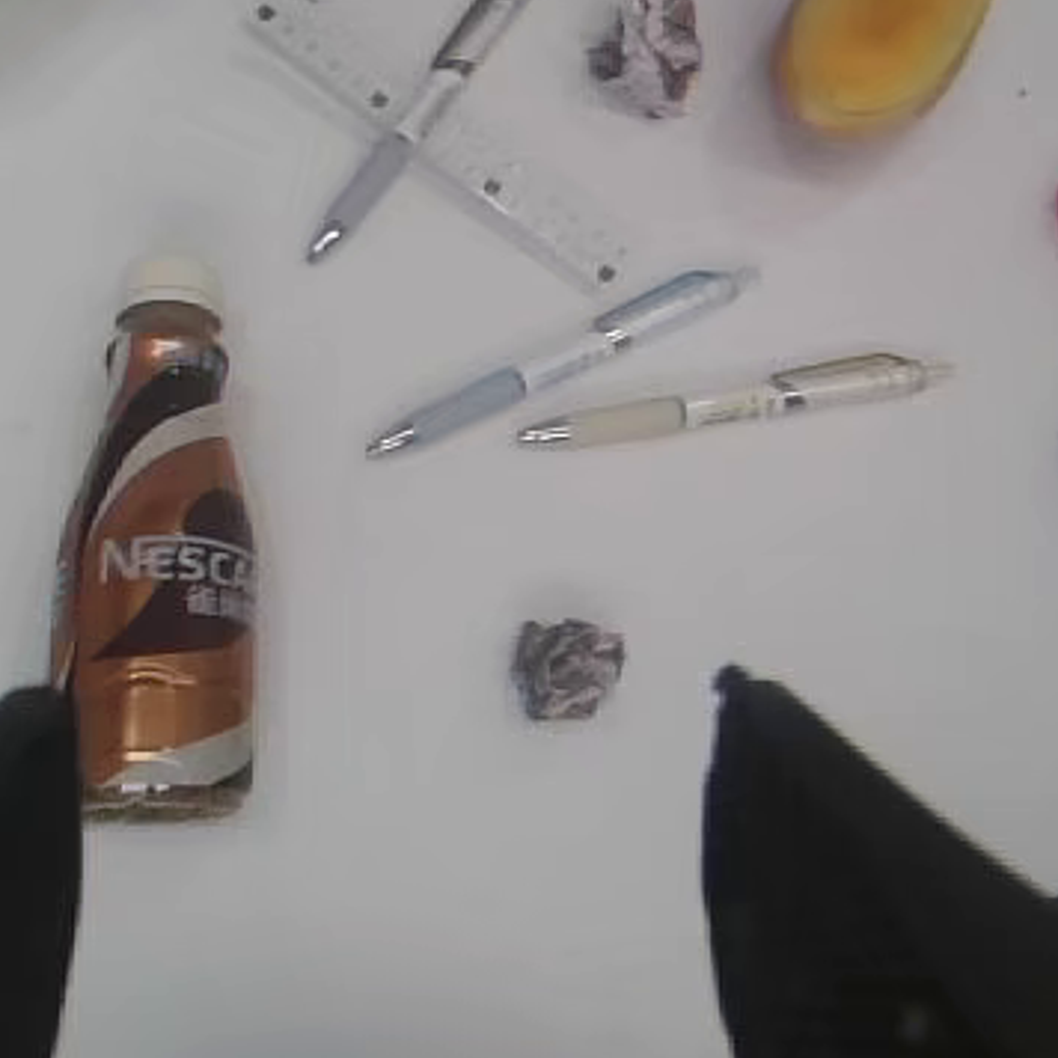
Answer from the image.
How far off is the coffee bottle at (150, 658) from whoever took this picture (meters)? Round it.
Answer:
0.39 meters.
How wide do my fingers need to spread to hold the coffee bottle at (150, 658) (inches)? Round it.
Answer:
2 inches.
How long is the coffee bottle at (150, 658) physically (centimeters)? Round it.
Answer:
17 centimeters.
